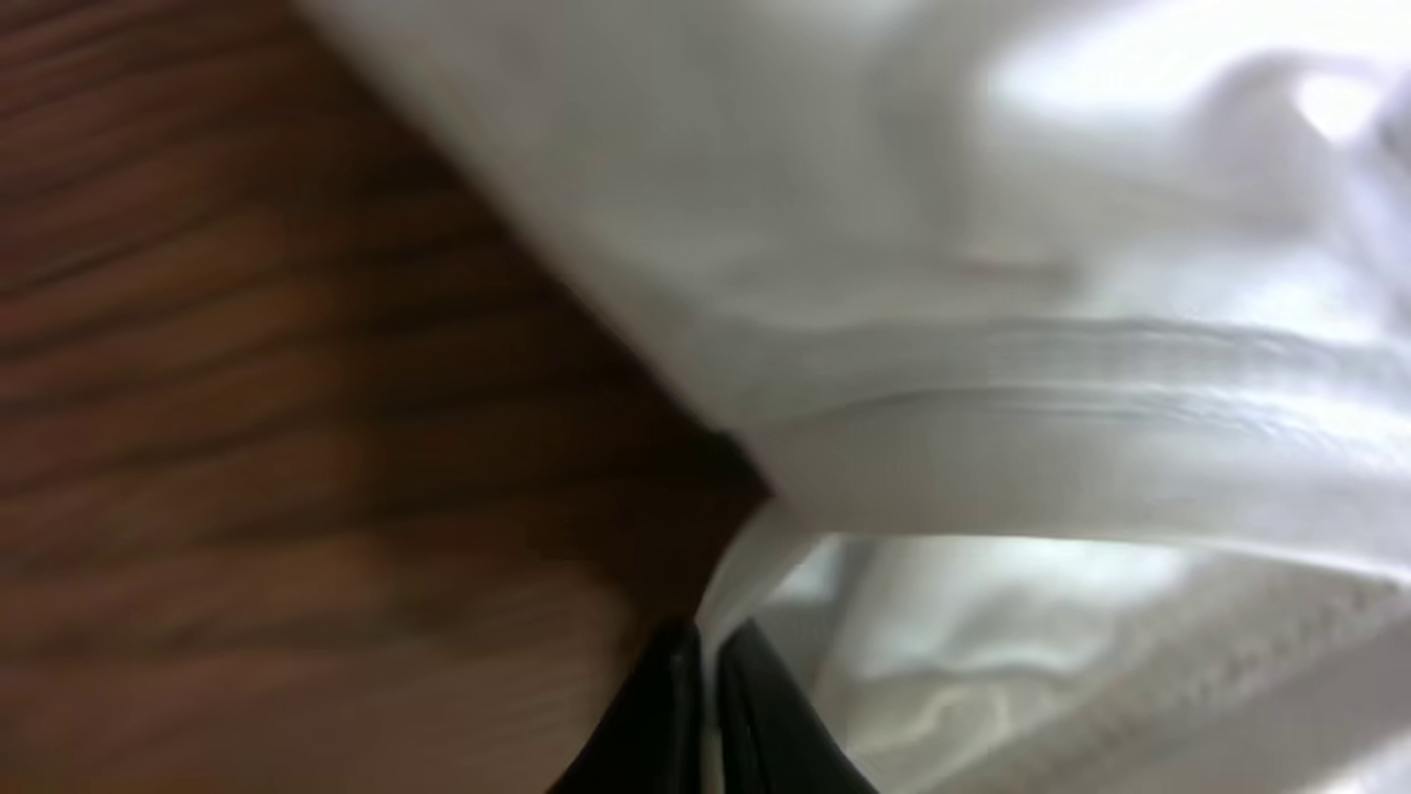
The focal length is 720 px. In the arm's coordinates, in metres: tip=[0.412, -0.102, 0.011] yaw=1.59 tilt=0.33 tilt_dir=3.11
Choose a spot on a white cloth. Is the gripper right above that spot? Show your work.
White cloth: at (986, 239)
Spot straight below the gripper: (702, 595)
Offset right in the image ≈ 0.041 m
Offset up in the image ≈ 0.055 m
Image right, in the arm's axes = (cos(yaw), sin(yaw)) = (cos(1.59), sin(1.59)) = (-0.019, 1.000)
Image up, in the arm's axes = (-sin(yaw), cos(yaw)) = (-1.000, -0.019)
Move = offset right · image right + offset up · image up = 0.041 · (-0.019, 1.000) + 0.055 · (-1.000, -0.019) = (-0.056, 0.040) m
New position = tip + move = (0.412, -0.102) + (-0.056, 0.040) = (0.356, -0.062) m
Length of the move = √((-0.056)² + 0.040²) = 0.069 m
Lined up (within 0.02 m)? 0.069 ≥ 0.02, so no
